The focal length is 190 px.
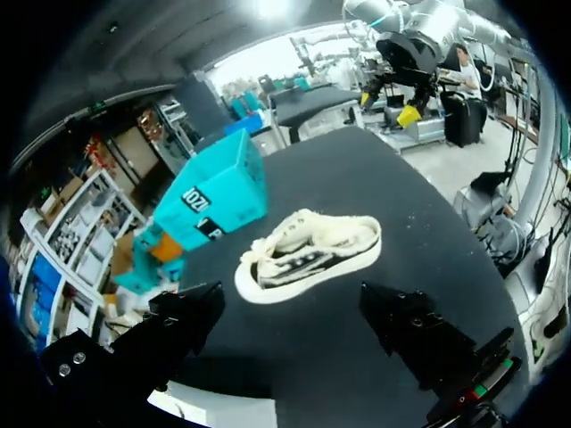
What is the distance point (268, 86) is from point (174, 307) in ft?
18.216

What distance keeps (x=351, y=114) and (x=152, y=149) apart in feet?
11.904

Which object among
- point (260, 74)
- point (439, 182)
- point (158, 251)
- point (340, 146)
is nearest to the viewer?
point (340, 146)

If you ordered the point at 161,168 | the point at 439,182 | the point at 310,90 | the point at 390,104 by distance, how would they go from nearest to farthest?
1. the point at 439,182
2. the point at 390,104
3. the point at 310,90
4. the point at 161,168

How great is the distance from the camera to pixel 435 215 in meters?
0.289

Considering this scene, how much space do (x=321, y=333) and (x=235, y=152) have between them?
72.2 cm

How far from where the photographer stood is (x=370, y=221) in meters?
0.292

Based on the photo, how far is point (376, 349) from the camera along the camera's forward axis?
19.2 centimetres

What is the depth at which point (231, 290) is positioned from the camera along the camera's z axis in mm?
356

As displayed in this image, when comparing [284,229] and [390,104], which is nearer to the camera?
[284,229]

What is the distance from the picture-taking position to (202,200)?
411 millimetres

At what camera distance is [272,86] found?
4.186 m

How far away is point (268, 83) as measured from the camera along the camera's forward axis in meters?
4.136

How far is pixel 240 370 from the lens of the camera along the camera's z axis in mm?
229

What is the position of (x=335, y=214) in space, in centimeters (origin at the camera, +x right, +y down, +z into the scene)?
(9.6, -1.0, 39.5)

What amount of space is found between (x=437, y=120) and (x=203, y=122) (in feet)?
7.750

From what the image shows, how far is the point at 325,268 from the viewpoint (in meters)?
0.266

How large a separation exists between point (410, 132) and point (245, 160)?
1.952 meters

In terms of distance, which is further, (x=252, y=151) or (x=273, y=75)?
(x=273, y=75)

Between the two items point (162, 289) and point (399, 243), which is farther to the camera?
point (162, 289)

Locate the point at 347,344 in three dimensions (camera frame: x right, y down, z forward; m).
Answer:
(0.079, 0.176, 0.214)

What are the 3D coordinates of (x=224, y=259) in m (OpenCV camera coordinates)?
(-0.159, 0.098, 0.426)

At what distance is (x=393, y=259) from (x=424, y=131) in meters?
1.914
